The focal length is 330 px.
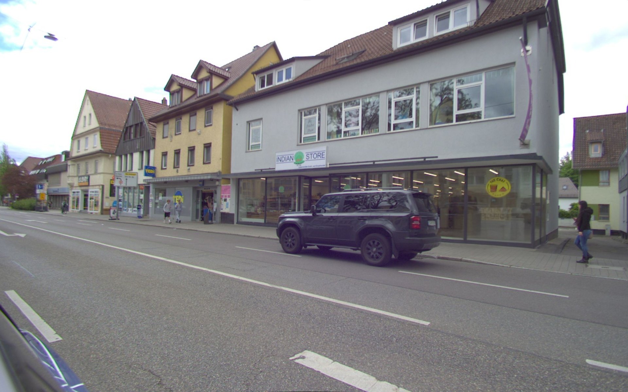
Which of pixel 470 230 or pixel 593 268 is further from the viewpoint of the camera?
pixel 593 268

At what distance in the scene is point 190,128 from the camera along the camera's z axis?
25947 mm

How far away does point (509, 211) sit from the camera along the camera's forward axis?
38.4 feet

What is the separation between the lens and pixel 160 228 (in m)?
21.0

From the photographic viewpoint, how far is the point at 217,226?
21.3m

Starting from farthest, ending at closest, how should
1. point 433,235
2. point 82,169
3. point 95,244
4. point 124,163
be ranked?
point 82,169 → point 124,163 → point 95,244 → point 433,235

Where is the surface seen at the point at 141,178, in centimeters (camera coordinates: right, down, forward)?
(-1599, -152, 3105)

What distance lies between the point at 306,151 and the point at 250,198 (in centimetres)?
765

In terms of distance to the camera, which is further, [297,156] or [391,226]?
[297,156]

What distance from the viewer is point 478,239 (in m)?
7.24

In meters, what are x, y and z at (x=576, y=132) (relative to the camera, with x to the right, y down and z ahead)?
(30.94, -7.05, 37.81)

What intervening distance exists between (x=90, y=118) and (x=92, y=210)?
38.5ft

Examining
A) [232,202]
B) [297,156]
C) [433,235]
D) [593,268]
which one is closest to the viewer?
[433,235]

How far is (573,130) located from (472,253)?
4289 cm

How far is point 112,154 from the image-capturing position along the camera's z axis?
38.0m

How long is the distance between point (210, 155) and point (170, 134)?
22.0 feet

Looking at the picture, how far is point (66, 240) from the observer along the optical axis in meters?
12.4

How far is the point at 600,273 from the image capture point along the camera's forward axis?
7.75 meters

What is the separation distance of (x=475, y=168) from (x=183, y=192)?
21.3 m

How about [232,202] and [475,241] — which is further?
[232,202]

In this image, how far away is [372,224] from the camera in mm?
7996

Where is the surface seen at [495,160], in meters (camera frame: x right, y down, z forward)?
(6.22, -1.12, 10.91)

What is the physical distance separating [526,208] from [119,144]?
121ft
